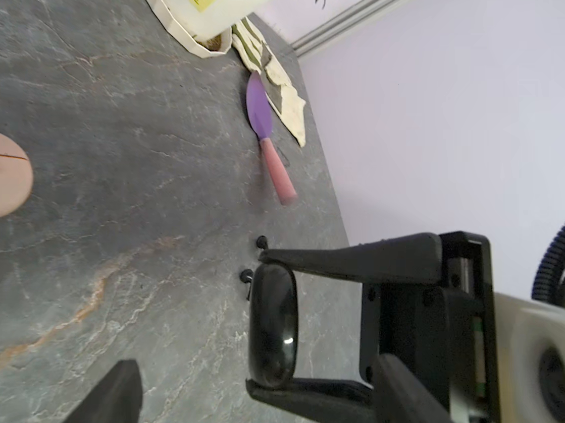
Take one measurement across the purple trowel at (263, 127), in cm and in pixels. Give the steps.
Physical size: about 19.0 cm
Edge pixels: (249, 80), (287, 204)
Apparent size = sqrt((287 - 249)^2 + (204 - 80)^2) = 130 px
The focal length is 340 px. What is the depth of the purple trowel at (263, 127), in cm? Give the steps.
Distance = focal length * physical size / apparent size = 340 * 19.0 / 130 = 49.7 cm
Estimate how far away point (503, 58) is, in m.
0.668
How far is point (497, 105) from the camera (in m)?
0.671
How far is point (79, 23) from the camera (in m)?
0.301
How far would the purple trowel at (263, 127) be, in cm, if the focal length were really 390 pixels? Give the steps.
Distance = focal length * physical size / apparent size = 390 * 19.0 / 130 = 57.0 cm
